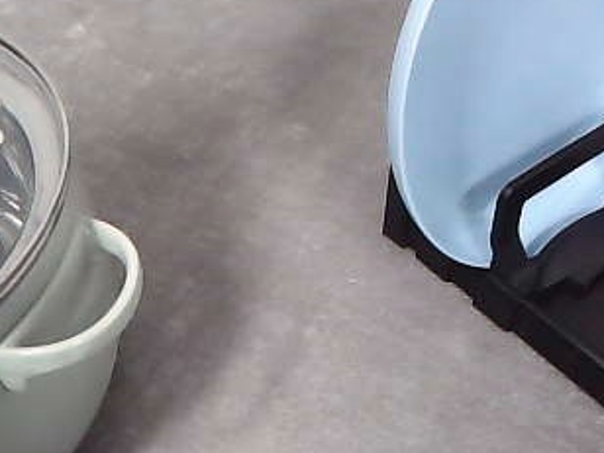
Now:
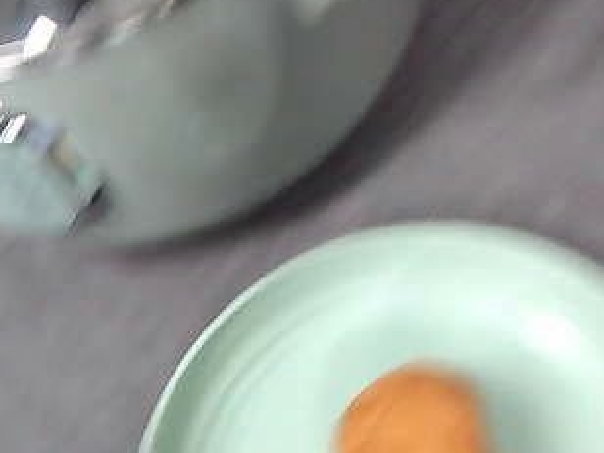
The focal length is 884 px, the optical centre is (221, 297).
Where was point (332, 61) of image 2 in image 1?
[33, 422]
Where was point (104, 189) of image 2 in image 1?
out of view
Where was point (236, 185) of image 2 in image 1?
out of view
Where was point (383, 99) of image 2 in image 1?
[83, 442]
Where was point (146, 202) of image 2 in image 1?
out of view
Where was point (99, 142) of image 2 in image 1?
out of view
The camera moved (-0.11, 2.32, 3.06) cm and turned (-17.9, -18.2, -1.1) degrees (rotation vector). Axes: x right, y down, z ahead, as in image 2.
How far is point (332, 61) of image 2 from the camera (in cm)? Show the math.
Match in image 1: (33, 422)
Lens distortion: small
Corrected for the turn = (33, 422) rotated by (17.9, 18.2, 1.1) degrees = (319, 140)
Shift in y = 140 - 61 = 79 px
Pixels from centre = 140 - 297 = -157 px
Depth = (focal length * move down - pixels from centre * move ahead) / shift = (884 * 2.32 - (-157) * 3.06) / 79 = (2050.88 - (-480.42)) / 79 = 2531.3 / 79 = 32.0 cm
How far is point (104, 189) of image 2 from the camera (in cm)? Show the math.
Match in image 1: out of view, so can't triangulate
Estimated depth ≈ 33.4 cm
